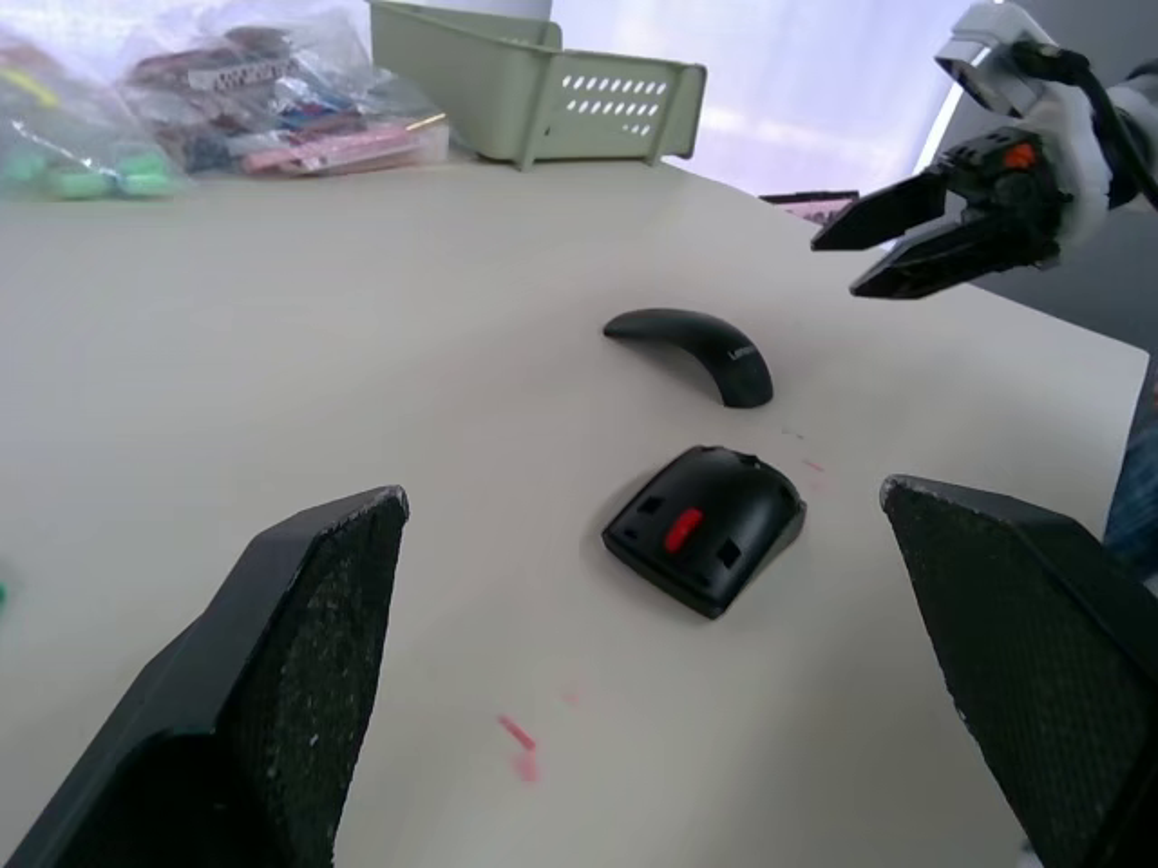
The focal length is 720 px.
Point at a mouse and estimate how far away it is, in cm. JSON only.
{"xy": [717, 514], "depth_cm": 27.5}
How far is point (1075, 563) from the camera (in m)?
0.069
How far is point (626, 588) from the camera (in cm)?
26.6
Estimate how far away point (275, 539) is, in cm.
7.6
